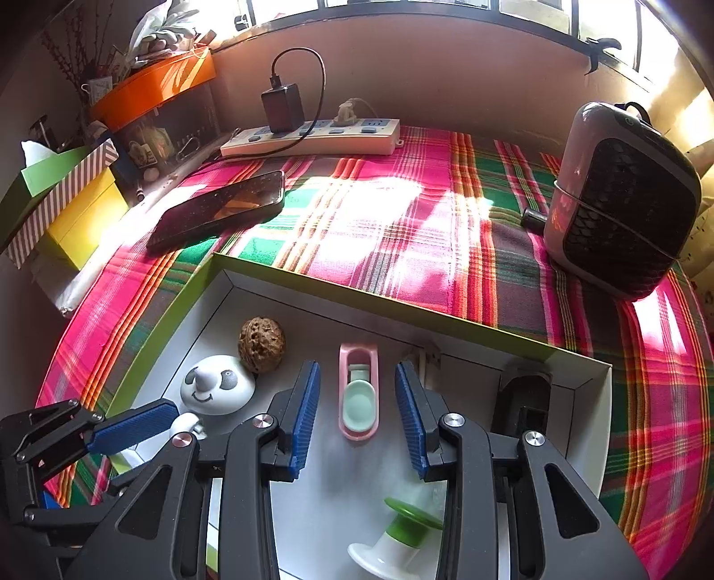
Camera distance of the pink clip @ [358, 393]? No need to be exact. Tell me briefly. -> 11cm.
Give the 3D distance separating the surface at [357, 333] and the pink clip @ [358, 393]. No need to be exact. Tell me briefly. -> Around 5cm.
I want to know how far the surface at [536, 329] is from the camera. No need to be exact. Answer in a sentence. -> It's about 15cm away.
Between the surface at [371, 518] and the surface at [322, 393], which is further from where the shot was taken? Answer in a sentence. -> The surface at [322, 393] is deeper.
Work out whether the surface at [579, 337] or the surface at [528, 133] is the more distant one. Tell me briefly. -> Looks like the surface at [528, 133].
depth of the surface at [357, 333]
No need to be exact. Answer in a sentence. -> It's 15cm away.
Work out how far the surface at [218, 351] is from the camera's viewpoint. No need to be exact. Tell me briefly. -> 16cm, roughly.
